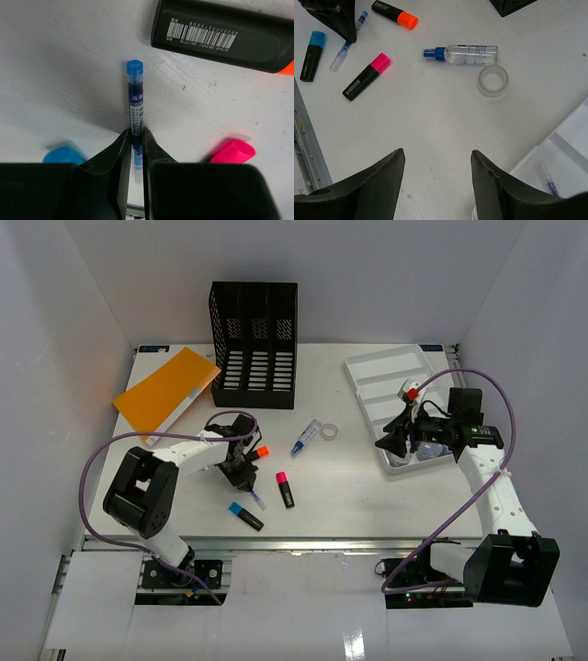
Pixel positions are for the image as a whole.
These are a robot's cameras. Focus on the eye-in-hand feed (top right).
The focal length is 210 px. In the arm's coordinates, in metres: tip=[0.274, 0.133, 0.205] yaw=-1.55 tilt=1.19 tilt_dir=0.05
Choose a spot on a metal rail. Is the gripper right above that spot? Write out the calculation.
Metal rail: at (300, 145)
Where the gripper would land: (453, 178)
Offset right in the image ~ -0.277 m
Offset up in the image ~ 0.059 m
Image right, in the arm's axes = (cos(yaw), sin(yaw)) = (cos(-1.55), sin(-1.55)) = (0.021, -1.000)
Image up, in the arm's axes = (-sin(yaw), cos(yaw)) = (1.000, 0.021)
Move = offset right * image right + offset up * image up = -0.277 * (0.021, -1.000) + 0.059 * (1.000, 0.021) = (0.053, 0.278) m
Target = tip + move = (0.274, 0.133) + (0.053, 0.278) = (0.327, 0.411) m
Length of the move = sqrt(0.053**2 + 0.278**2) = 0.283 m
Lined up (within 0.02 m)? 0.283 >= 0.02, so no
